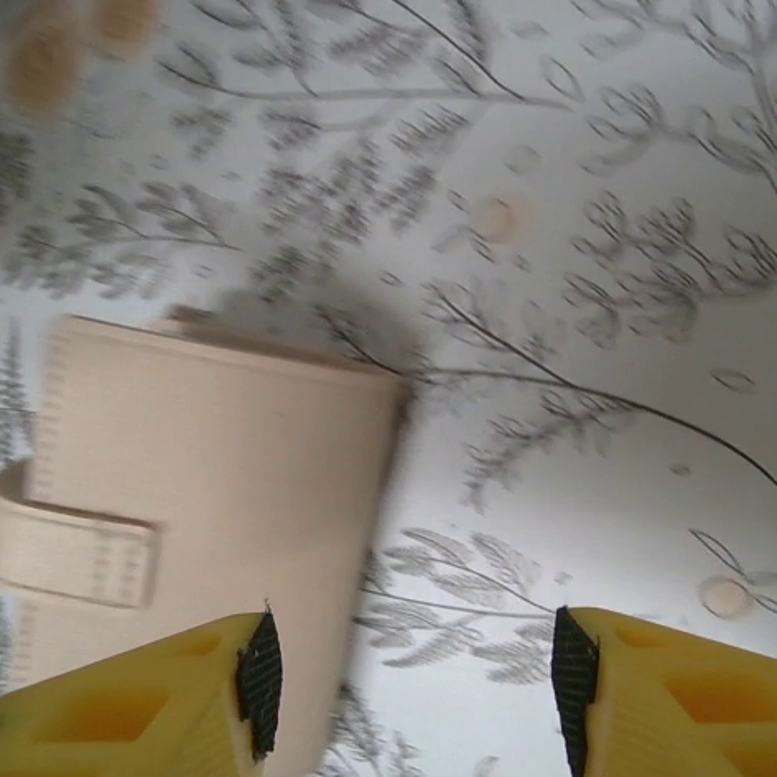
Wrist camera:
Query: Which is closer to your fingertips, the strap at pixel (45, 550) or the pinkish-tan leather-like folding wallet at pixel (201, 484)? Format: JSON
Result: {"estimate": "pinkish-tan leather-like folding wallet"}
